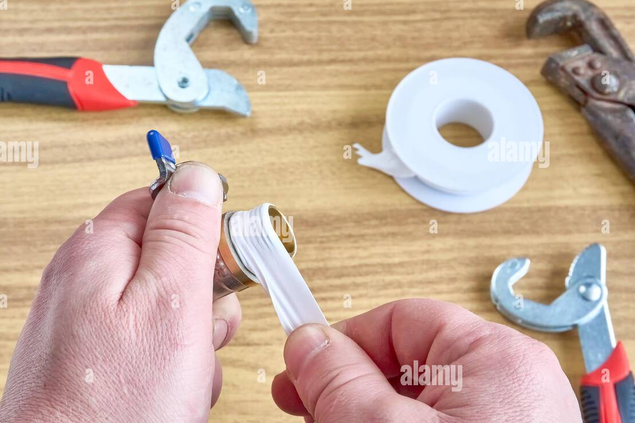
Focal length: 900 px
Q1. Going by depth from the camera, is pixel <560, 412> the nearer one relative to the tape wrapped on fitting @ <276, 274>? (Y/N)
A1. Y

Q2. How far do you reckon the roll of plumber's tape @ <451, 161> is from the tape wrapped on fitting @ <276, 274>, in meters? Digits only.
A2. 0.130

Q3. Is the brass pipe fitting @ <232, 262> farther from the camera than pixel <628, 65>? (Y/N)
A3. N

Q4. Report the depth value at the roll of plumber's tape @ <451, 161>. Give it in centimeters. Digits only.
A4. 38.5

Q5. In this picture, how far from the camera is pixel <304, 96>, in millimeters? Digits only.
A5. 411

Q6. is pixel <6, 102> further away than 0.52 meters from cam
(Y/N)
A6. N

